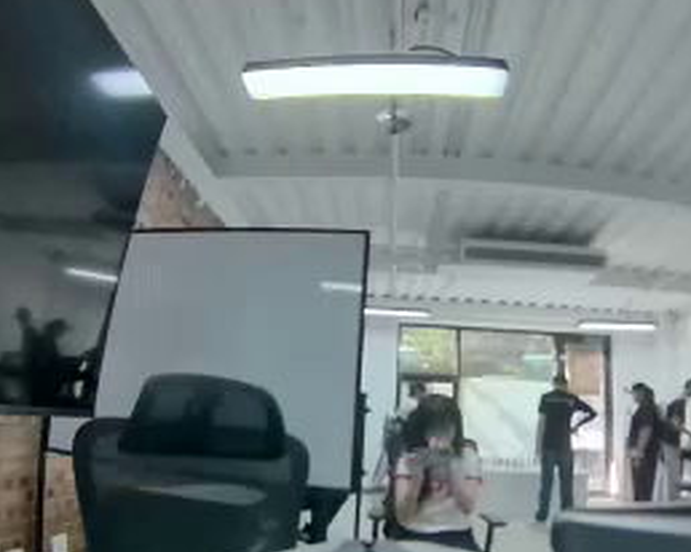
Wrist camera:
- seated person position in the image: (x=427, y=472)
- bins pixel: not in the image
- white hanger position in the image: white hanger not visible
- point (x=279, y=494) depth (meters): 0.75
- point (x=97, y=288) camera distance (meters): 0.65
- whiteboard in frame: yes
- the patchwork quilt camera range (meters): not in the image
